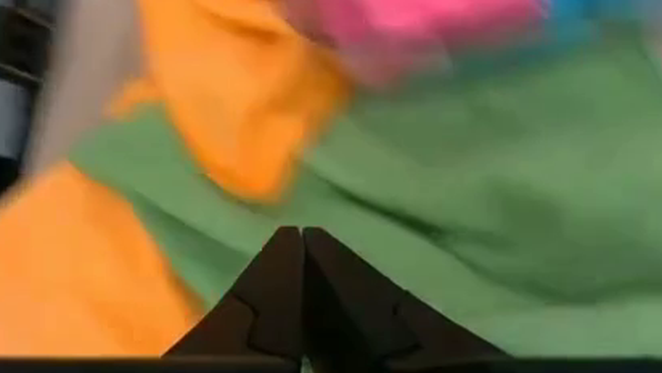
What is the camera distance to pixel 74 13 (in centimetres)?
36.3

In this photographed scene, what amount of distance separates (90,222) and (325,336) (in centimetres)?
27.8

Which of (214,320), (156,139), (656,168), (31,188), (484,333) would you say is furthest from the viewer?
(31,188)

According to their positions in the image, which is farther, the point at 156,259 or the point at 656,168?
the point at 156,259

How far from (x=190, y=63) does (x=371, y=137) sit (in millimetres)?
117

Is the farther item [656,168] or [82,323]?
[82,323]

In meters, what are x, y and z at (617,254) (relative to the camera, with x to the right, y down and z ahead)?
(0.119, 0.028, 0.238)

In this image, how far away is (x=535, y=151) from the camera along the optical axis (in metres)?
0.25

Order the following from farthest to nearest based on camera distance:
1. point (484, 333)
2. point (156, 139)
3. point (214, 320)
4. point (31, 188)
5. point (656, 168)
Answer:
1. point (31, 188)
2. point (156, 139)
3. point (484, 333)
4. point (656, 168)
5. point (214, 320)

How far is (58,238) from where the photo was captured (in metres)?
0.33

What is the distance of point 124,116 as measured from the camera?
31.1 cm

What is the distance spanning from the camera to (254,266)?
8.5 cm

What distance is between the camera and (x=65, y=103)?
35.2 centimetres

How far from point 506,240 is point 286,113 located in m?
0.13

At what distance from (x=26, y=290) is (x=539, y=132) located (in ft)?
1.06

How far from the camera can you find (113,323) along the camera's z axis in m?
0.31

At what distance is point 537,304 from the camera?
0.828 feet

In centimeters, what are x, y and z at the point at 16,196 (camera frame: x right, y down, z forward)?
(-21.9, 0.8, 33.6)

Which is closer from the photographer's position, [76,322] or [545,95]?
[545,95]

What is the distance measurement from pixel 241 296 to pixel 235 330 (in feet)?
0.03

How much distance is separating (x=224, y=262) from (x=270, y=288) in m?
0.22

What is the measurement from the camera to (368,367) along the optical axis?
7.0 cm

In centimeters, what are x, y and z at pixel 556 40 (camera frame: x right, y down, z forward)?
(11.1, -7.3, 27.4)
